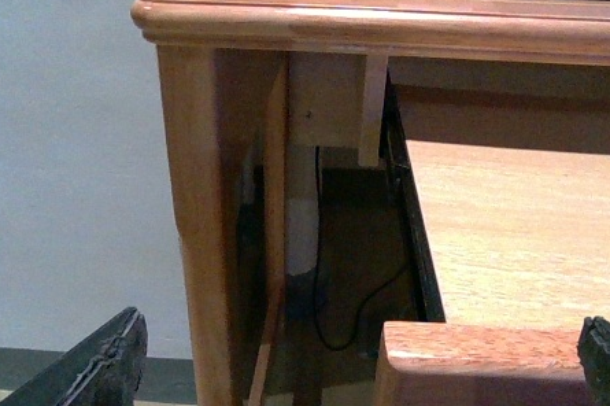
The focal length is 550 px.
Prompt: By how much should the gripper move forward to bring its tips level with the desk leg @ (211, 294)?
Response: 0.281 metres

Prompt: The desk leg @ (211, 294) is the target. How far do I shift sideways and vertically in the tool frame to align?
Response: left: 0.092 metres; down: 0.210 metres

